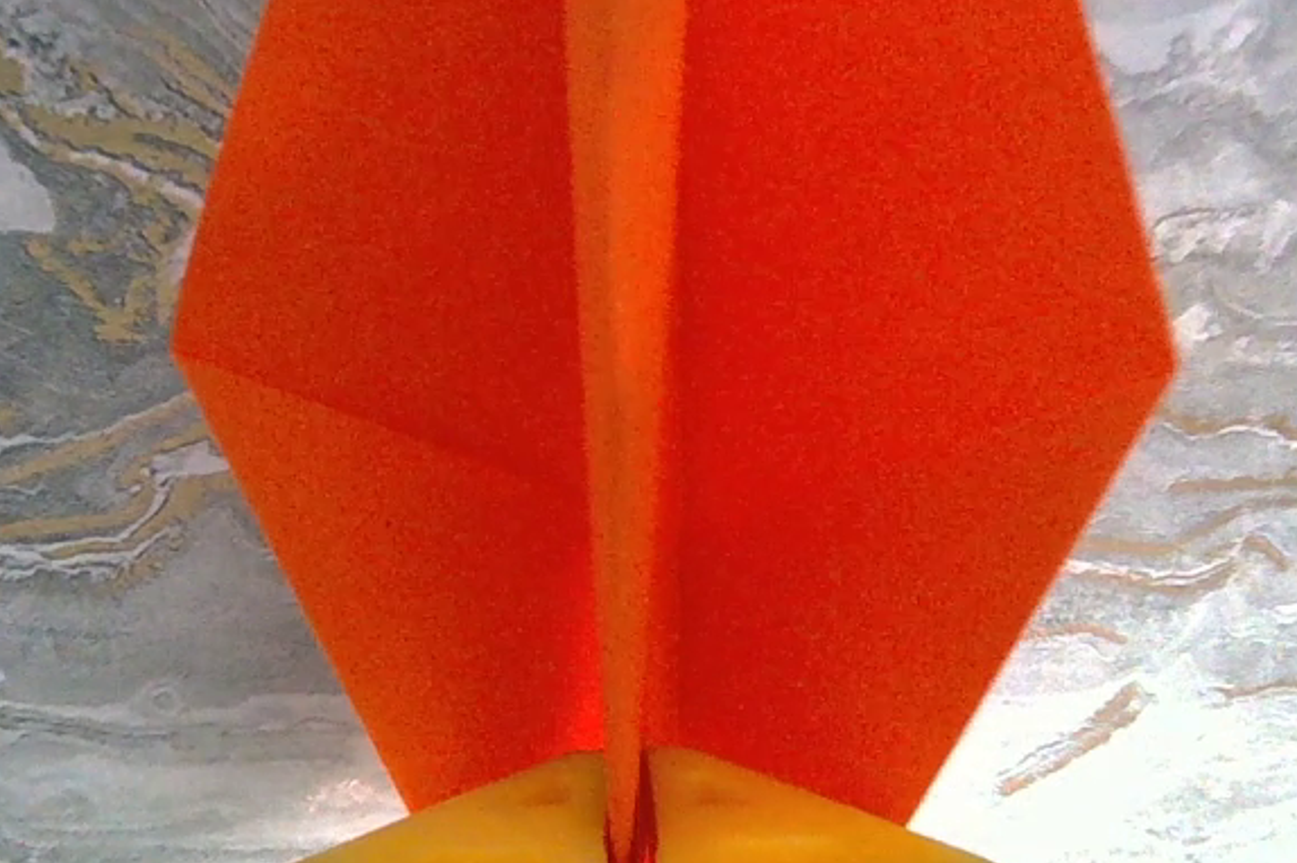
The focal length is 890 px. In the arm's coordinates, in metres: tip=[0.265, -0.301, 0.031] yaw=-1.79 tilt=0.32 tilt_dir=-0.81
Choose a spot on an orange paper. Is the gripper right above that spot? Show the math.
Orange paper: at (796, 247)
Spot straight below the gripper: (604, 730)
Error right in the image ~ 0.017 m
Error up in the image ~ 0.056 m
Image right, in the arm's axes = (cos(yaw), sin(yaw)) = (cos(-1.79), sin(-1.79)) = (-0.217, -0.976)
Image up, in the arm's axes = (-sin(yaw), cos(yaw)) = (0.976, -0.217)
Move = error right * image right + error up * image up = 0.017 * (-0.217, -0.976) + 0.056 * (0.976, -0.217) = (0.051, -0.029) m
Target = tip + move = (0.265, -0.301) + (0.051, -0.029) = (0.316, -0.330) m
Distance to move = sqrt(0.051**2 + (-0.029)**2) = 0.059 m
Lined up (within 0.02 m)? 0.059 >= 0.02, so no
